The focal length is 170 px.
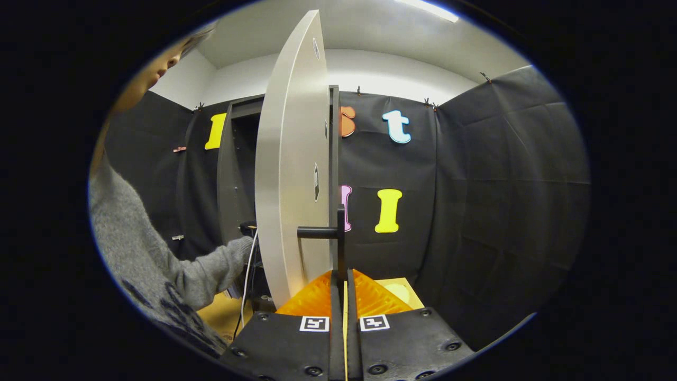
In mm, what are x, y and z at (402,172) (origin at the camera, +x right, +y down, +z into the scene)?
(388, -153, 986)

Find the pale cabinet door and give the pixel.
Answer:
(291, 174)

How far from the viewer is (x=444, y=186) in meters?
0.939

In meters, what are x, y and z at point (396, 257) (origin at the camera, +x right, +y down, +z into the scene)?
(0.372, 0.471, 1.001)

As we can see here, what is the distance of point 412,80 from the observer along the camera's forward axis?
101.1 cm

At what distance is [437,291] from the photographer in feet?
2.700

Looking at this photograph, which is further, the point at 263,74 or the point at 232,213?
the point at 263,74

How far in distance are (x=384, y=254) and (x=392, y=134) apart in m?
0.864

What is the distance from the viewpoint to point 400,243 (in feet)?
3.280

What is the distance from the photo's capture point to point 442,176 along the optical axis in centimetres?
95.6

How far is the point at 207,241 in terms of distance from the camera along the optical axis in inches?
38.16

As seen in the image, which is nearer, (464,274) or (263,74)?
(464,274)

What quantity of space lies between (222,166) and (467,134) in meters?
1.199

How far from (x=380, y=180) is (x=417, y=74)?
119.2cm

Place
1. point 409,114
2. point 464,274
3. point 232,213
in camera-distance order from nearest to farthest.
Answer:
point 232,213, point 464,274, point 409,114

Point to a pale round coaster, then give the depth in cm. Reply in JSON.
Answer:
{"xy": [398, 291], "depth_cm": 59.5}

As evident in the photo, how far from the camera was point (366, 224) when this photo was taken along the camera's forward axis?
984mm

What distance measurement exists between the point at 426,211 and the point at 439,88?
1.224 m

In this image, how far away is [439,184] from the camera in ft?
3.200
